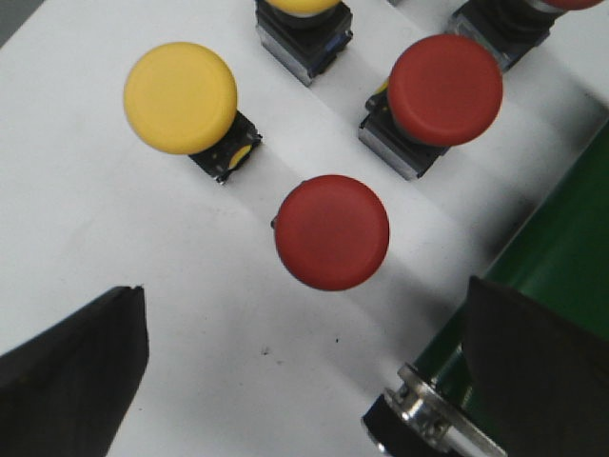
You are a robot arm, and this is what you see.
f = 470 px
(1) Depth check: which is nearer the camera, the spot at pixel (228, 166) or the spot at pixel (122, 228)?
Solution: spot at pixel (228, 166)
(2) Depth check: which is nearer the camera, the spot at pixel (471, 18) or the spot at pixel (68, 413)?
Solution: spot at pixel (68, 413)
(3) Depth check: which is nearer the camera, the spot at pixel (551, 324) or the spot at pixel (153, 291)?
Solution: spot at pixel (551, 324)
(4) Where along the depth axis is the spot at pixel (538, 321), counting from the camera? (Unit: centimeters) Roughly is fine. Digits only.
Solution: 9
